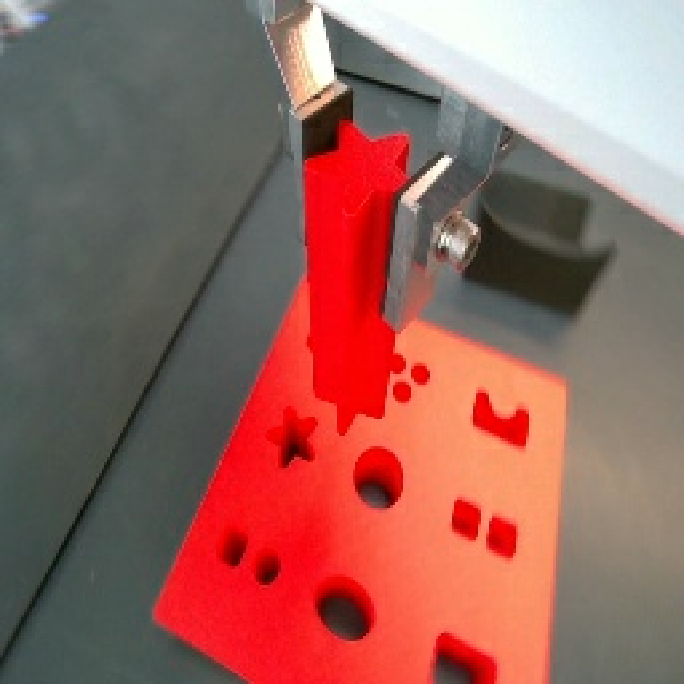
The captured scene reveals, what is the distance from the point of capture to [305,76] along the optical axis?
127 millimetres

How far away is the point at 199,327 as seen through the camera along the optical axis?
1.339ft

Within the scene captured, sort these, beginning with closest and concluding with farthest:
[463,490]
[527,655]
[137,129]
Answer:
[527,655] < [463,490] < [137,129]

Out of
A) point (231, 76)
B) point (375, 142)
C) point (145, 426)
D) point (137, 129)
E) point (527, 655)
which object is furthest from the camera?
point (231, 76)

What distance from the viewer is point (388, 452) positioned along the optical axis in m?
0.30

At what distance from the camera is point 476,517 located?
11.32 inches

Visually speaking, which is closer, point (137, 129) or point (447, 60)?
point (447, 60)

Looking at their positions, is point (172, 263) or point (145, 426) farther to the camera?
point (172, 263)

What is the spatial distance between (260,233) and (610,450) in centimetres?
37.3

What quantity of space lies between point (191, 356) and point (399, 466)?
0.21m

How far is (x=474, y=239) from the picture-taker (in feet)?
0.37

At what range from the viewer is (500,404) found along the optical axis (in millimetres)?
321

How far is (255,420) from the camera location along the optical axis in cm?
31.2

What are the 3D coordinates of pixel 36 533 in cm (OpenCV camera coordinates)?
(-21.6, 10.2, 30.0)

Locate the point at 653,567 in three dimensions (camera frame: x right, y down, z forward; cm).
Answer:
(24.4, 12.8, 31.7)

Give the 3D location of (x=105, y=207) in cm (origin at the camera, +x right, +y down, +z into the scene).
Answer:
(-19.8, -9.0, 36.0)

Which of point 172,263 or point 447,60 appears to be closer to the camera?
point 447,60

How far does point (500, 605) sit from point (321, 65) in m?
0.25

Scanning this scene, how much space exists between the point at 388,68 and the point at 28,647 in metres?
0.63

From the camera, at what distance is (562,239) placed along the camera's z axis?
460 mm

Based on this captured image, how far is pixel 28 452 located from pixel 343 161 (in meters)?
0.30

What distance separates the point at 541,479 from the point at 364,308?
0.22m

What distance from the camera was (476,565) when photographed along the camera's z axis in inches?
10.62
